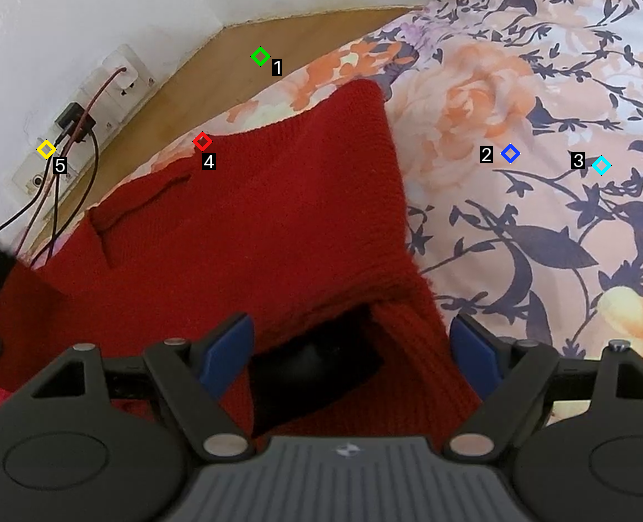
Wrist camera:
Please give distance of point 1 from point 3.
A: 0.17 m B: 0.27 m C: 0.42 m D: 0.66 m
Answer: C: 0.42 m
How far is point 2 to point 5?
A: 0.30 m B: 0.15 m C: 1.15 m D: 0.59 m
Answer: D: 0.59 m
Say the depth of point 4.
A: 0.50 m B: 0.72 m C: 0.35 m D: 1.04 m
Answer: C: 0.35 m
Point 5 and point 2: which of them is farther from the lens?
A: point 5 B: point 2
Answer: A: point 5
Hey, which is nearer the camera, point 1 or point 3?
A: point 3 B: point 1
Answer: A: point 3
